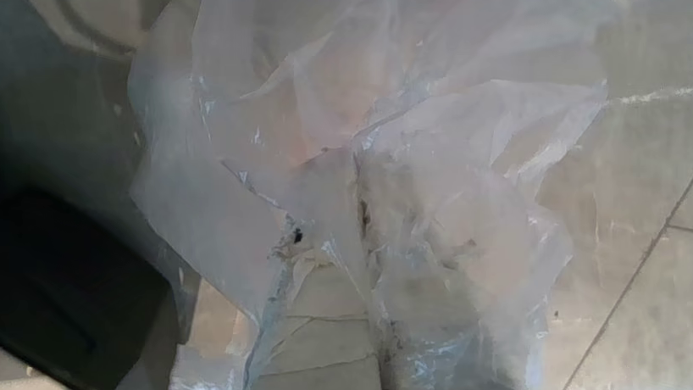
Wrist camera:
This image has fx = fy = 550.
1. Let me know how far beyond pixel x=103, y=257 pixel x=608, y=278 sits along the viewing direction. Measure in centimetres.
about 10.1 cm
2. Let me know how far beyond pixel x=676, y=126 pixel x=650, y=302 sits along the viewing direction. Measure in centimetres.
about 11.0 cm
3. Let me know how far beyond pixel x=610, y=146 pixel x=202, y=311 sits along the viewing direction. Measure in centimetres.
about 12.6 cm
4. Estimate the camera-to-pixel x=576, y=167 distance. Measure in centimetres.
about 52.2 cm
